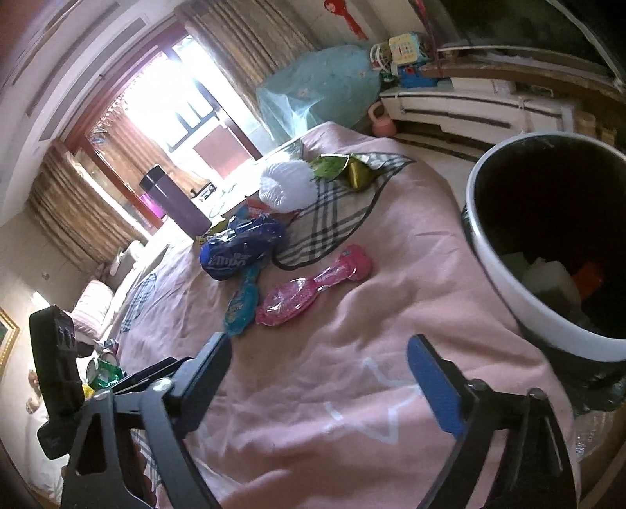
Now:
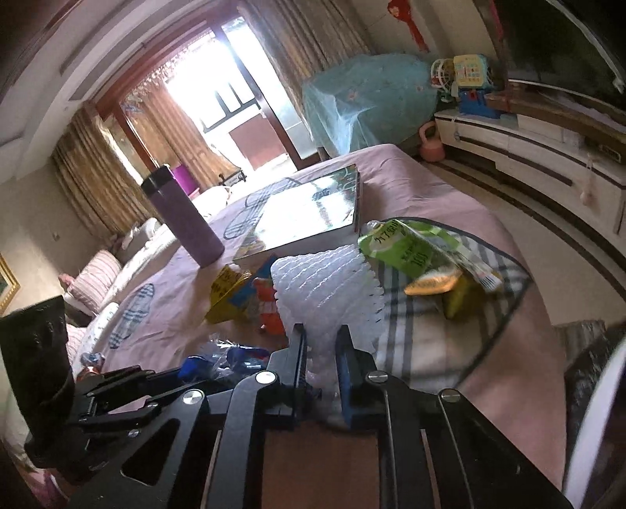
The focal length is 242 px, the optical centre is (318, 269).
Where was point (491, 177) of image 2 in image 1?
[439, 139]
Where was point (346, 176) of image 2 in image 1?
[294, 147]
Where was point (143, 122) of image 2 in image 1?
[109, 152]
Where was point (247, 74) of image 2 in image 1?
[203, 89]
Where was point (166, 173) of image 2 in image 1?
[158, 171]
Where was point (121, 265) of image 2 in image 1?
[113, 291]
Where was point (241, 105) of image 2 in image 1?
[201, 119]
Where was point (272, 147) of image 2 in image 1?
[236, 154]
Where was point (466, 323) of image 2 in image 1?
[367, 189]
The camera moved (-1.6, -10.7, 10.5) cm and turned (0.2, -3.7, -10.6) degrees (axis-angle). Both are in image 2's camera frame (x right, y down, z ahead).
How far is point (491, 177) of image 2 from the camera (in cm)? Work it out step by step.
In image 1: (439, 139)
Lens distortion: too large to triangulate
Depth by eye ≈ 95.0 cm
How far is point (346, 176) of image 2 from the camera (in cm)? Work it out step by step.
In image 1: (294, 147)
Lens distortion: too large to triangulate
Depth by eye ≈ 32.7 cm
